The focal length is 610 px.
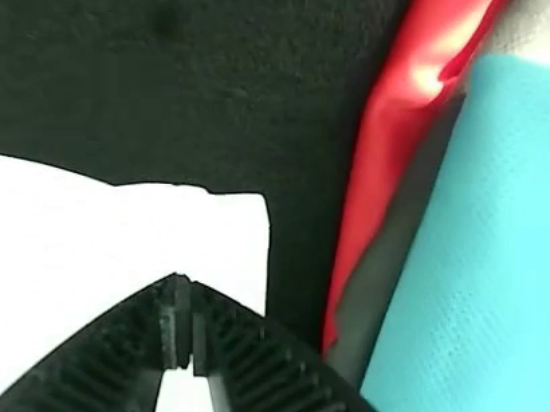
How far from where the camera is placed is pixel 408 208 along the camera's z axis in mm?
162

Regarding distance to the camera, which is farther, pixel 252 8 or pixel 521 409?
pixel 252 8

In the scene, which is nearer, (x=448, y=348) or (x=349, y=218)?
(x=448, y=348)

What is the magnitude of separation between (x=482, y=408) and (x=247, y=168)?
89mm

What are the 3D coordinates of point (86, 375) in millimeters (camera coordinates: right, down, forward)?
(-31, 28, 98)

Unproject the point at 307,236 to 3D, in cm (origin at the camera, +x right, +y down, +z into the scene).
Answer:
(1.0, 1.0, 19.1)

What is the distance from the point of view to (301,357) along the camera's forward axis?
0.106 meters

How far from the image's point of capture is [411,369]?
14.2 centimetres

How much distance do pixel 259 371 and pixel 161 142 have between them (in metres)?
0.096

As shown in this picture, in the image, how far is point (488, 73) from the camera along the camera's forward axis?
137mm

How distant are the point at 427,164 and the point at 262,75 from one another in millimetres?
55

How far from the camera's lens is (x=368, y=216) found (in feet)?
0.588

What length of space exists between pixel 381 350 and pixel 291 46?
9.0cm

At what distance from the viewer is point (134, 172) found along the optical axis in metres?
0.180

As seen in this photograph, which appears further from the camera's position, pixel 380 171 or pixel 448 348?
pixel 380 171

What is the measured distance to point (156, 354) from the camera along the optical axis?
11.4 cm

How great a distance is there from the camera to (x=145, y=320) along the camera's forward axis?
0.116 meters

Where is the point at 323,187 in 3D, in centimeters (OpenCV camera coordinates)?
(1.5, -0.6, 18.9)

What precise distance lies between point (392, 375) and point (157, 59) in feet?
0.351

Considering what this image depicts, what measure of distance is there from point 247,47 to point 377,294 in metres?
0.080

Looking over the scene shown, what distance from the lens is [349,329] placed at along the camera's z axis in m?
0.168
